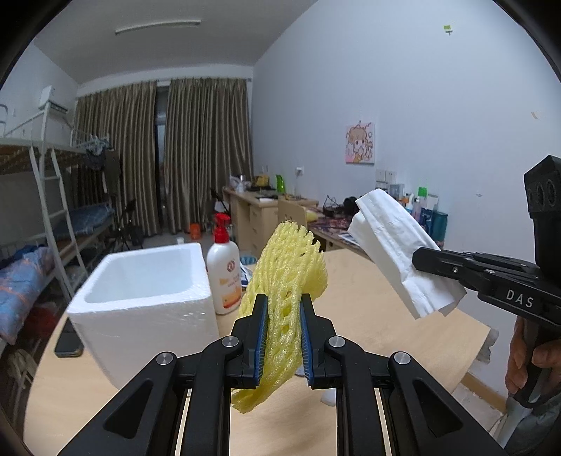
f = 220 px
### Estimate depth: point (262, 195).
2.26 metres

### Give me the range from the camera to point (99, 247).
2.21 metres

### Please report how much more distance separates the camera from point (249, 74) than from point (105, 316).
2.85 metres

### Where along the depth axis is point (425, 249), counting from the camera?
0.14 metres

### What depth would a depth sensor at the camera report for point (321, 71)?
1.50 metres

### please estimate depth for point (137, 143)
2.61 metres

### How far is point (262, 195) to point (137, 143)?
2.38 metres

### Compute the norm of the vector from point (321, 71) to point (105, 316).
2.21 metres

